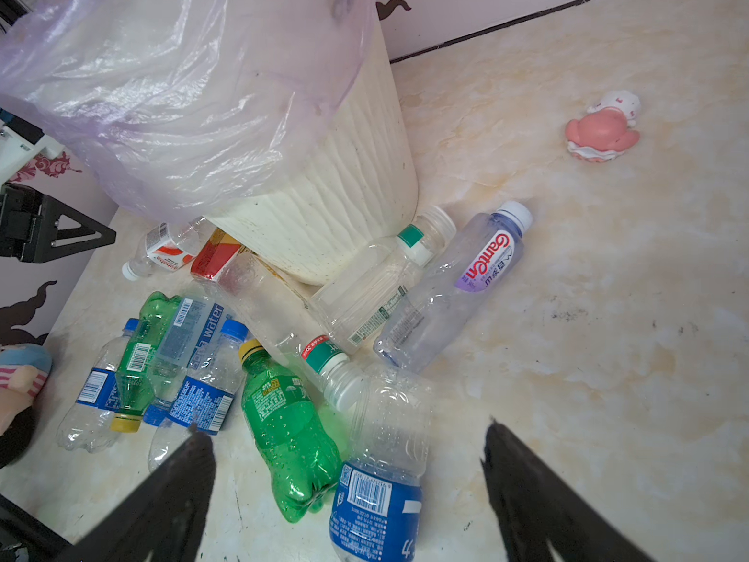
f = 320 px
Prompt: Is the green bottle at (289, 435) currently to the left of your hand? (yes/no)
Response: yes

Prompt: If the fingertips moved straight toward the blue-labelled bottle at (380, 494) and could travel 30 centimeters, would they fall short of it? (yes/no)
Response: no

